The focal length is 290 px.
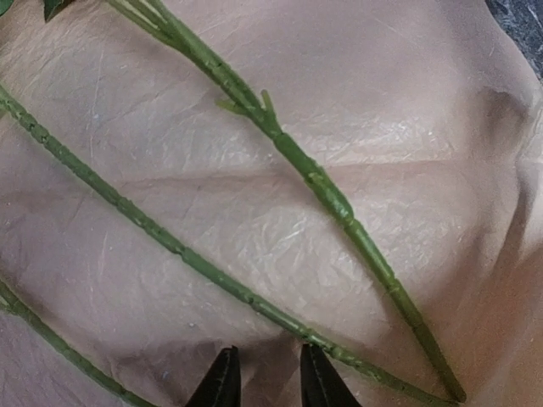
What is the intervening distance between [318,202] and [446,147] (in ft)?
0.235

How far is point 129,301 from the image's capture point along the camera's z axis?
0.097m

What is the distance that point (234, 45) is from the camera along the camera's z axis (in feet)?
0.373

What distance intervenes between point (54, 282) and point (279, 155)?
0.105 meters

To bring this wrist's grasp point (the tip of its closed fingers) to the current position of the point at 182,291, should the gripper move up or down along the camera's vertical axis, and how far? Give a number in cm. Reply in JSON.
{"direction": "up", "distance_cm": 2.3}

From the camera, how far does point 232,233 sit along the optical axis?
104mm

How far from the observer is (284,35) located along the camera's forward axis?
11.7 cm

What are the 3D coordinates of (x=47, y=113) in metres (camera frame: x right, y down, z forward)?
(-0.098, -0.041, 0.102)

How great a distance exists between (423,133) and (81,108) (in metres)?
0.153

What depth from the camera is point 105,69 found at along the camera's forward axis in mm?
107

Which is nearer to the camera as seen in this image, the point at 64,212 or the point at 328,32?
the point at 64,212

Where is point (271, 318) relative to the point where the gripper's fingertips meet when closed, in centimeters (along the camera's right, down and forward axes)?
(0.0, -1.3, 0.8)

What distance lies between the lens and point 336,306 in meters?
0.104

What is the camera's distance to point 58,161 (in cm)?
10.0

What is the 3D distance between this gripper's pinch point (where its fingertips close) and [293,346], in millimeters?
12

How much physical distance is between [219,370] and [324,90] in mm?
111

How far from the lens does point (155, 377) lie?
3.69 inches

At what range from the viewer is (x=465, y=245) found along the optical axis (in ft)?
0.369

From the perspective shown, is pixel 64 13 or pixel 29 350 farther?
pixel 64 13

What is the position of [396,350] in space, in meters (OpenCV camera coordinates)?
(0.056, 0.062, 0.104)

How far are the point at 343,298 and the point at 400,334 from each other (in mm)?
33

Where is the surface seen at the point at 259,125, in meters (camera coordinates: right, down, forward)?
(-0.002, -0.031, 0.109)

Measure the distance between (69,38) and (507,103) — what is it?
0.830 feet

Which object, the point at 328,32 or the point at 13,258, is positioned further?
the point at 328,32

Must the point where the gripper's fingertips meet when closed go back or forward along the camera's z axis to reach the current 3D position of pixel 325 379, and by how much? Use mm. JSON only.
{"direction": "back", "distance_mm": 24}
